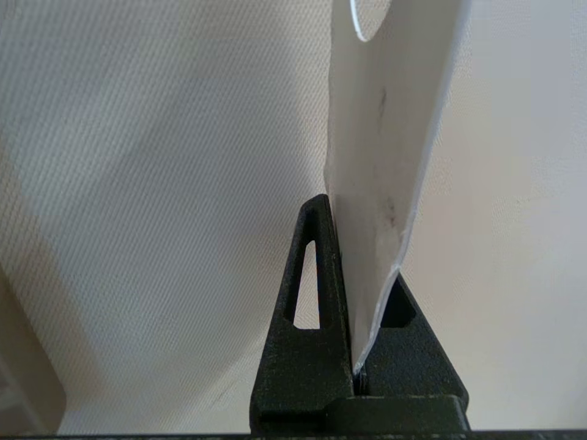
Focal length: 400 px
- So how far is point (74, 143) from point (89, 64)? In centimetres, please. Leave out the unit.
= 2.5
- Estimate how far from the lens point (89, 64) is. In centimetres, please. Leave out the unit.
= 12.1
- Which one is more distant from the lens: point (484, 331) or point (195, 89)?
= point (484, 331)
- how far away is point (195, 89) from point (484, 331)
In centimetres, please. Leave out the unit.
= 29.4
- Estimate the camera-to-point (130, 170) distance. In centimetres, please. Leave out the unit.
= 13.9
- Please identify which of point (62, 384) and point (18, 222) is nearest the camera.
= point (18, 222)
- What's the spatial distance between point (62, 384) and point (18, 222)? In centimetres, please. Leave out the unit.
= 7.5
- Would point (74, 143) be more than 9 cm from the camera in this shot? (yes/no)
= Yes.
